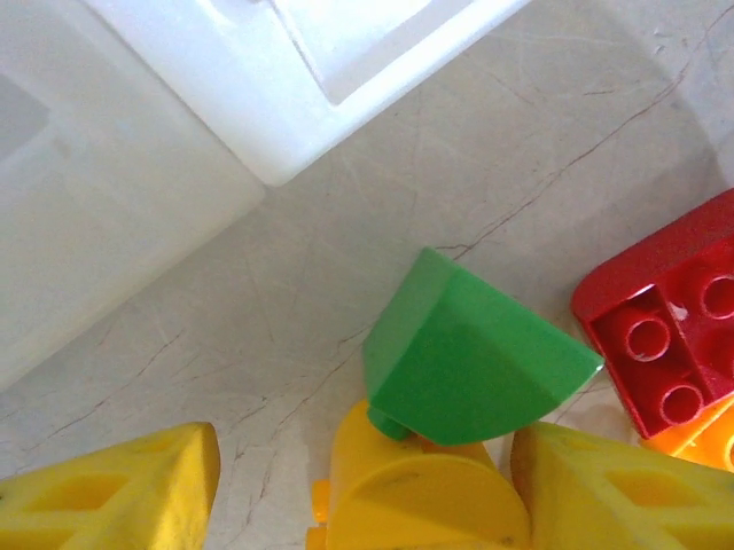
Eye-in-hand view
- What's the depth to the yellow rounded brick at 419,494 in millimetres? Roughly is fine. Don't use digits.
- Eighty-one millimetres
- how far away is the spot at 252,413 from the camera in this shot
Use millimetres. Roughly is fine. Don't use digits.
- One hundred ten millimetres
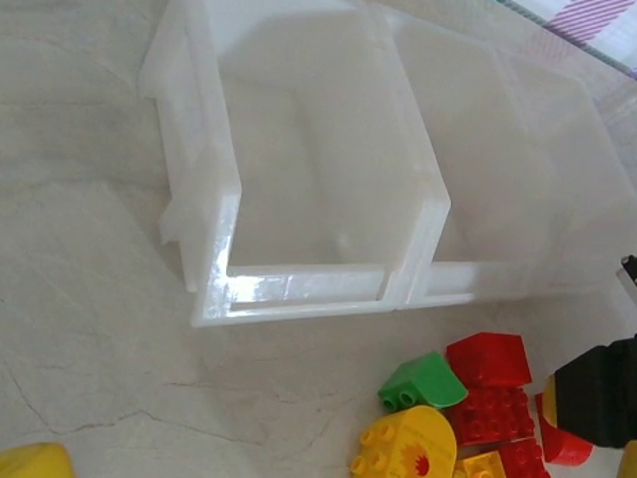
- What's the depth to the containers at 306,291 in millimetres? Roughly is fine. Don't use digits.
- Two hundred sixty-four millimetres
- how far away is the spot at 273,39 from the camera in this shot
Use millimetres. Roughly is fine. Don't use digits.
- Three hundred thirty millimetres
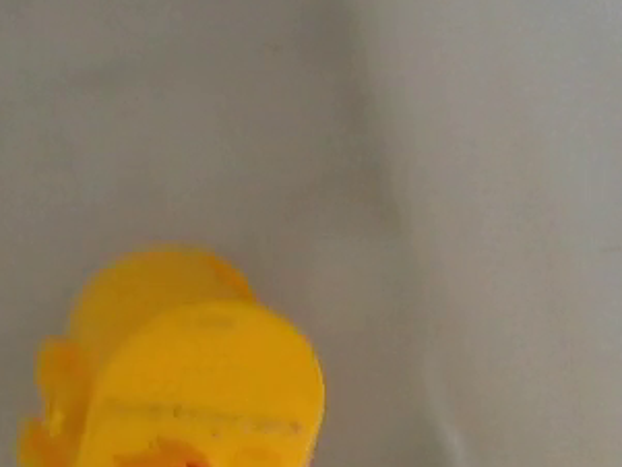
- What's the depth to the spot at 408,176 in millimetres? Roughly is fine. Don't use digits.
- One hundred seventy-one millimetres
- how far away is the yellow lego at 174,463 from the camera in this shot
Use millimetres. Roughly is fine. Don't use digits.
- Ninety-eight millimetres
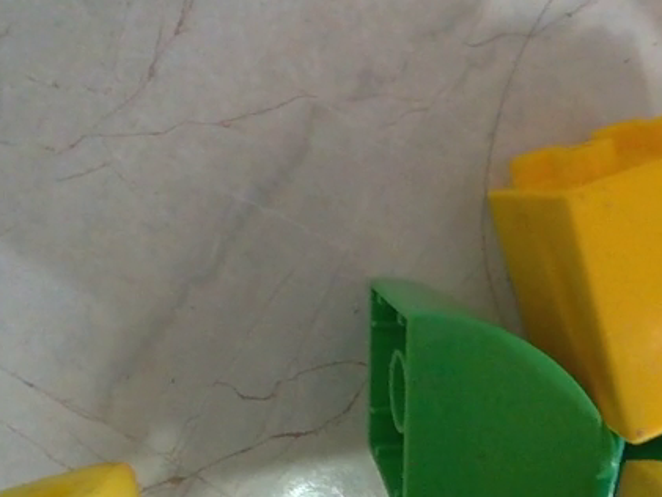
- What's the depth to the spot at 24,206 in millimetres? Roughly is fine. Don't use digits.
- One hundred four millimetres
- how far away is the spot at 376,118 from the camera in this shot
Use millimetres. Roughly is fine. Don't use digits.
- One hundred nine millimetres
